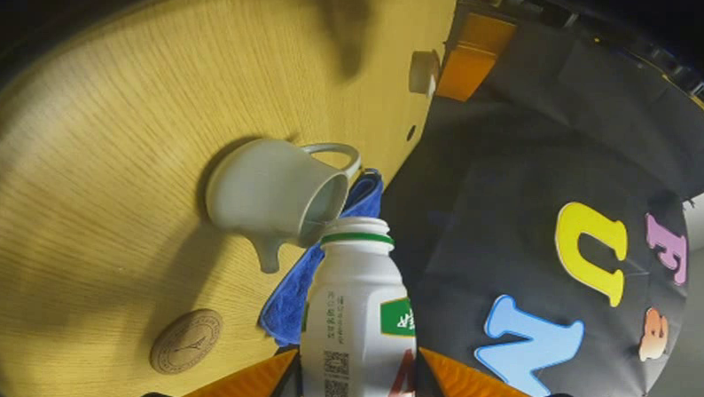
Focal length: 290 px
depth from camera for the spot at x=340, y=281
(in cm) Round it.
12 centimetres.

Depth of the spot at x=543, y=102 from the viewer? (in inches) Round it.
32 inches.

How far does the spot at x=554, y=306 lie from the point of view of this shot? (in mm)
531 millimetres.

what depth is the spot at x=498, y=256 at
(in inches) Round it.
26 inches.

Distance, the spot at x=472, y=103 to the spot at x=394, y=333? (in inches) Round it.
38 inches.

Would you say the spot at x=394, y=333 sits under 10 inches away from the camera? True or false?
True.

